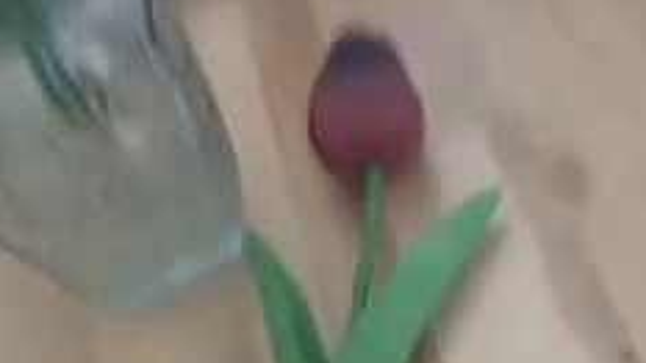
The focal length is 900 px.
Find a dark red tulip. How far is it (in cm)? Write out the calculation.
Position in the image: (364, 103)
Edge pixels: (329, 46), (391, 176)
Size in the image = sqrt((391 - 329)**2 + (176 - 46)**2) = 144 px
Real size ~ 4.3 cm
Depth = focal length * real size / size in the image = 900 * 4.3 / 144 = 26.9 cm
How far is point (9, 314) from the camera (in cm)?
28.1
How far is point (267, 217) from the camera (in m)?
0.277
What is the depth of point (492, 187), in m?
0.254
